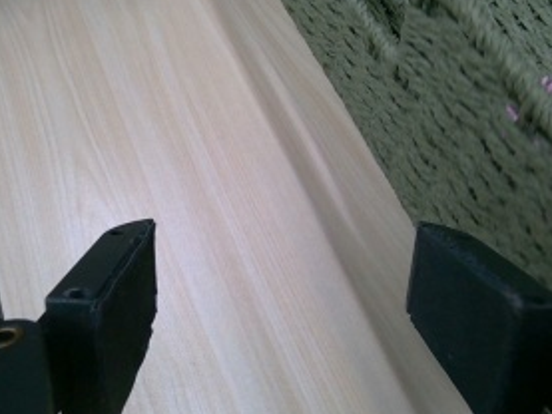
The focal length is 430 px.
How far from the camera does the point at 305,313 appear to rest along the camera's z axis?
22.0 centimetres

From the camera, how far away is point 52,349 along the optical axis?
66 mm

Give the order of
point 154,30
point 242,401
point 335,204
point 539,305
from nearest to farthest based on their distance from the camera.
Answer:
point 539,305, point 242,401, point 335,204, point 154,30

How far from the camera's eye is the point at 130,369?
0.079 metres

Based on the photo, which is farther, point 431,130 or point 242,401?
point 242,401

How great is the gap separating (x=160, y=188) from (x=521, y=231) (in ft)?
0.604

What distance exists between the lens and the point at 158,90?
0.279 m

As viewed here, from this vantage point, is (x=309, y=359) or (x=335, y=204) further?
(x=335, y=204)

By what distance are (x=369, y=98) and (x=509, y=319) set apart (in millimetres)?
164

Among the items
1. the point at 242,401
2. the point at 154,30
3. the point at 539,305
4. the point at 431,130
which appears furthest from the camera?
the point at 154,30

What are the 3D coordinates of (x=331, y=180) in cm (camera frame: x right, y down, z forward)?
(3.0, -1.5, 24.4)

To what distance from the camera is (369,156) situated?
0.247m

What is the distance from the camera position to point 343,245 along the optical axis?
230mm

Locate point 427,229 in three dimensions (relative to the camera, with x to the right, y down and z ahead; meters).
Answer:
(0.032, 0.005, 0.096)

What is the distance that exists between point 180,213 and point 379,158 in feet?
0.375

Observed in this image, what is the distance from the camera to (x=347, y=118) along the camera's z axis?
10.11 inches

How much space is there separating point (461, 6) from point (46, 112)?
0.259 m

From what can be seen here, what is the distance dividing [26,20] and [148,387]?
0.933 feet

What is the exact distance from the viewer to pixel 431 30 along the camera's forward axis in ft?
0.483

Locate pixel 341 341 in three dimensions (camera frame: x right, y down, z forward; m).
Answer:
(0.032, 0.066, 0.213)

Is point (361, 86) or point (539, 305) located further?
point (361, 86)

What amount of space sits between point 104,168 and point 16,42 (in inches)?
5.48

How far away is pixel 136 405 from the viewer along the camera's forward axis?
0.210 metres
